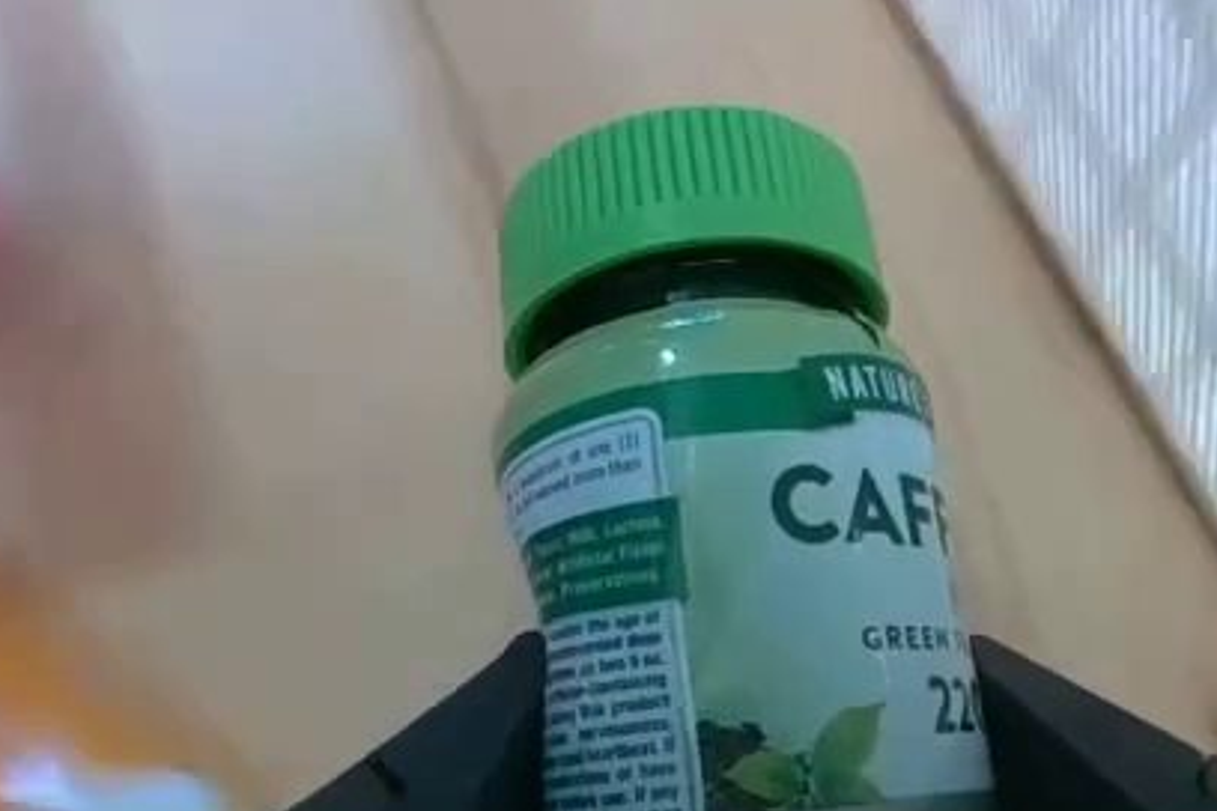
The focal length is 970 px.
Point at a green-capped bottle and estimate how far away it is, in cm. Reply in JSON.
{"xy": [738, 618], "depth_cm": 8.2}
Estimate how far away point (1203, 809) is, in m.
0.066
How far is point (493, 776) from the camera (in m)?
0.072
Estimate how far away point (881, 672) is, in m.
0.082
